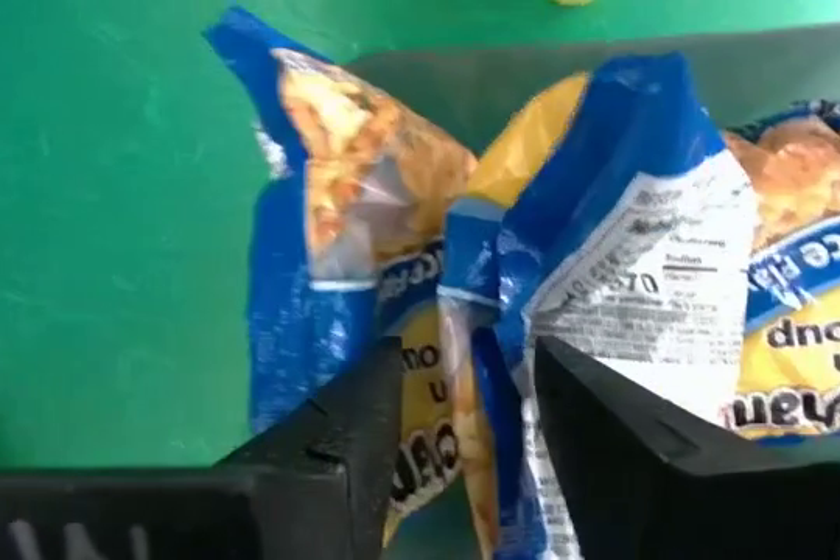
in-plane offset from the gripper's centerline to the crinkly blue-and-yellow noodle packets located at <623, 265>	Right 0.026 m, up 0.023 m
